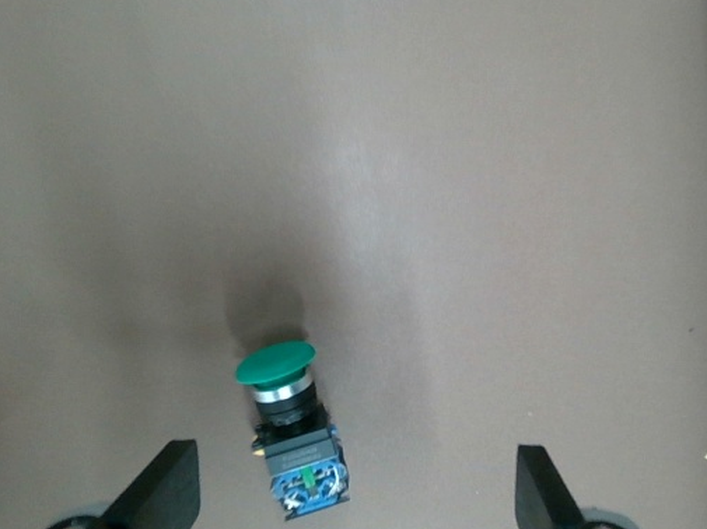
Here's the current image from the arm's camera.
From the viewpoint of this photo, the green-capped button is 10in away.
